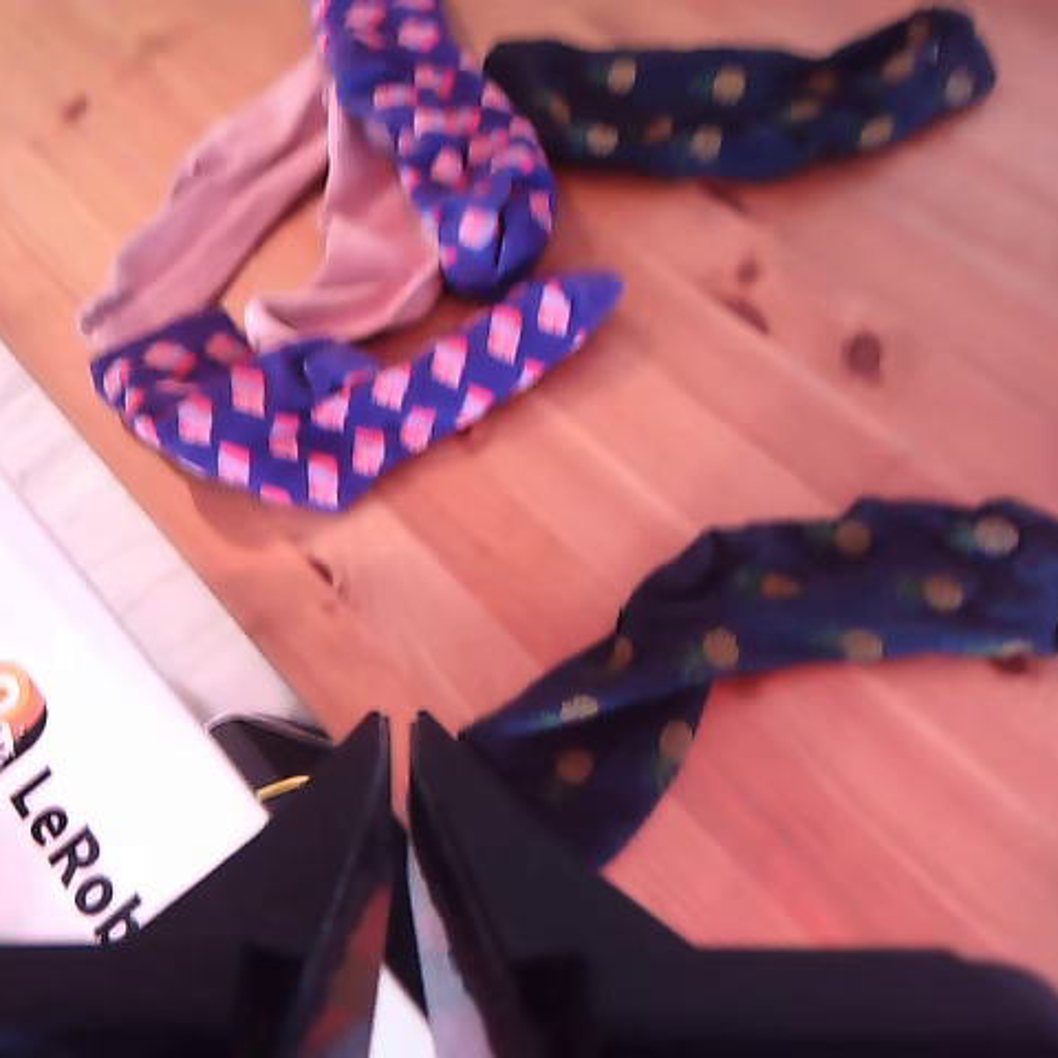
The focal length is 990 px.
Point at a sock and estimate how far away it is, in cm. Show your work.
Pixel: (724, 111)
Opposite edges: (531, 119), (993, 83)
Apparent size = sqrt((993 - 531)^2 + (119 - 83)^2) = 463 px
Real size: about 22.6 cm
Depth = focal length * real size / apparent size = 990 * 22.6 / 463 = 48.3 cm
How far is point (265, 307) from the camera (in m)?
0.476
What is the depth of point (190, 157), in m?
0.541
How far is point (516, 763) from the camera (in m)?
0.392
